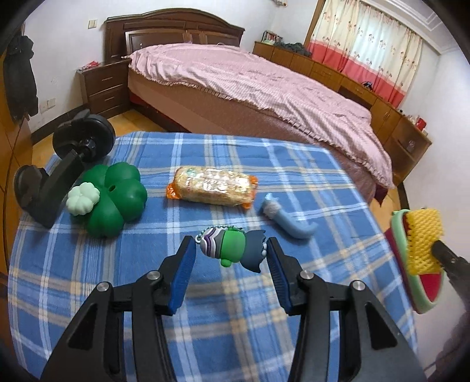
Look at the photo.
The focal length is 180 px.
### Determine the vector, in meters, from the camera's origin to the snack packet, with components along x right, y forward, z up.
(-0.041, 0.191, 0.012)

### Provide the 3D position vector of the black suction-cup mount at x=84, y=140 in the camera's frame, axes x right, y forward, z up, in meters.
(-0.189, 0.164, 0.069)

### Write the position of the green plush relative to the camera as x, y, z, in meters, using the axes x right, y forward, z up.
(-0.108, 0.155, -0.001)

